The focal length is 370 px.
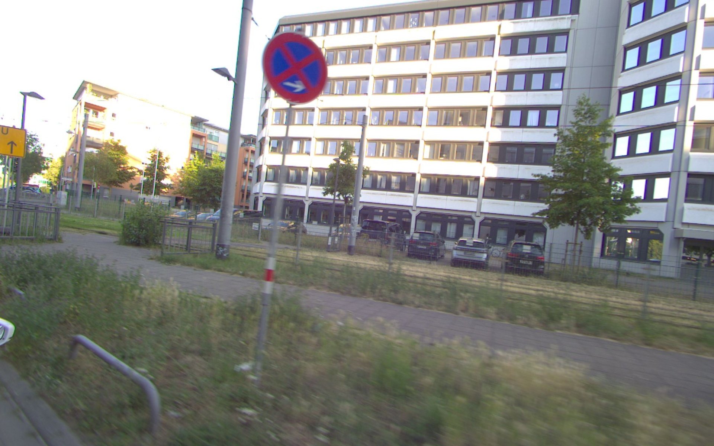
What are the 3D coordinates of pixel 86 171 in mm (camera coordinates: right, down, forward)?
(-24914, -5402, 33652)

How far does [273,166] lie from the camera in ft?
138

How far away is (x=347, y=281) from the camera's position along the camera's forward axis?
8.45 meters

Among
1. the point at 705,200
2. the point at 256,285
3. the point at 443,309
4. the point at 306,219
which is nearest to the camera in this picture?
the point at 443,309

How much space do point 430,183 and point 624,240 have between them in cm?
1612

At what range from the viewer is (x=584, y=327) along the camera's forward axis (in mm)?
6324

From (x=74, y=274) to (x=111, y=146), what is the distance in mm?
62266

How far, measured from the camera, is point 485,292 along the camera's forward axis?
7.28 meters

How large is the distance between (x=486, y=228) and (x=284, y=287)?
3373cm

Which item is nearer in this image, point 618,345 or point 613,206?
point 618,345

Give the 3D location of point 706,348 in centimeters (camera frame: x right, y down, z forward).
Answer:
(549, 175, 578)

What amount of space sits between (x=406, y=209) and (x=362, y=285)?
2944cm

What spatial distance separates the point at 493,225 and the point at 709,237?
1449cm

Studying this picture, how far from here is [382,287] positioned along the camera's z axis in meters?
7.54

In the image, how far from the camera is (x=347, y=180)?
69.7 feet

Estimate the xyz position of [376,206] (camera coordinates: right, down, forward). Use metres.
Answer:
(1.87, -2.63, 37.44)

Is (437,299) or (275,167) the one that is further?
(275,167)

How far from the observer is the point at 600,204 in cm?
1631

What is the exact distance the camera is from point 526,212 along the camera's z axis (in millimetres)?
32245

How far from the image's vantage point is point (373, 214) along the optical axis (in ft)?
124

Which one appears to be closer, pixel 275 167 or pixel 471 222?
pixel 471 222

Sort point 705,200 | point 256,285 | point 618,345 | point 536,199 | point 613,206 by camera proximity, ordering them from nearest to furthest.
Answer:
point 618,345 < point 256,285 < point 613,206 < point 705,200 < point 536,199

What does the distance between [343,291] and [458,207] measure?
2870 cm
